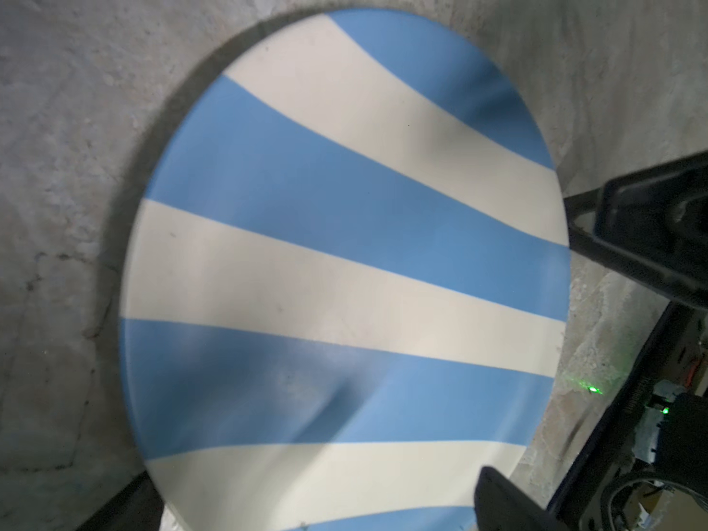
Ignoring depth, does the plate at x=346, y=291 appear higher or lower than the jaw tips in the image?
higher

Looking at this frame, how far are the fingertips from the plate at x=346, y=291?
approximately 5.7 cm

